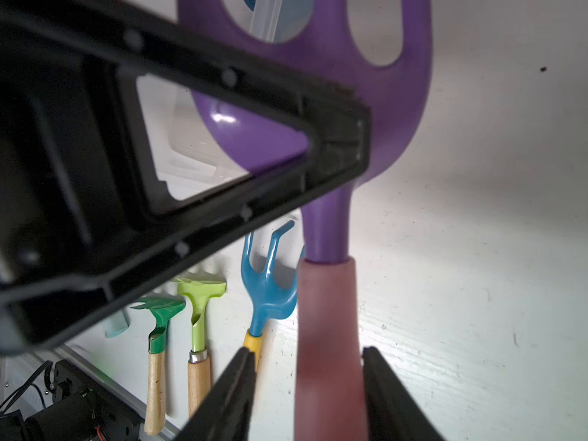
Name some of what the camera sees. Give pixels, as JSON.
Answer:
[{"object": "storage box", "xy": [195, 160]}, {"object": "rake", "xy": [326, 229]}]

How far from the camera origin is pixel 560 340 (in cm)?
16.2

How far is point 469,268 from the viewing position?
0.600ft

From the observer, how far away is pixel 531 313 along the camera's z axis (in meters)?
0.168

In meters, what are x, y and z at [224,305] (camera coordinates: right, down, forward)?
(-0.078, 0.089, 0.282)

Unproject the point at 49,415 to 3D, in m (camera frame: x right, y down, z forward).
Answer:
(-0.325, 0.241, 0.343)

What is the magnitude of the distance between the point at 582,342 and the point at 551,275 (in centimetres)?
4.4

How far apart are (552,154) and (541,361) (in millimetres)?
134

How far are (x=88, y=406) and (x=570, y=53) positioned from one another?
62.9 centimetres

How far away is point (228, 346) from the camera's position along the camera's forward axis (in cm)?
28.1

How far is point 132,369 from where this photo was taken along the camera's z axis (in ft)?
1.154

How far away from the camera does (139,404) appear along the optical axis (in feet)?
1.134

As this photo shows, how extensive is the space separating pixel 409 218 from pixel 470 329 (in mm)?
89

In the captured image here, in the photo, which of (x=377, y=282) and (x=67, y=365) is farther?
(x=67, y=365)

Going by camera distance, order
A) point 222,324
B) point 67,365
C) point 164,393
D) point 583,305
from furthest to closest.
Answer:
point 67,365, point 164,393, point 222,324, point 583,305

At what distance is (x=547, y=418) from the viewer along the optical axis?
16.5 centimetres

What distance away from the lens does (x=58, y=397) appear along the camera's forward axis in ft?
1.326

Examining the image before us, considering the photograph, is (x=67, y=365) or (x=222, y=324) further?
(x=67, y=365)
